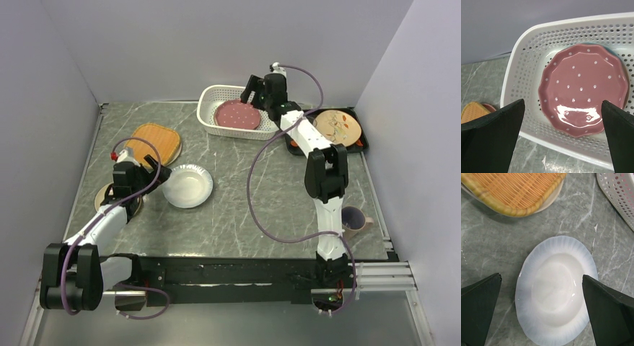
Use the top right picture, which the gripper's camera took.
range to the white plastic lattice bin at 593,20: 10.1 inches.
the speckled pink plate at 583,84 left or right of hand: Right.
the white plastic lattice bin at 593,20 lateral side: Right.
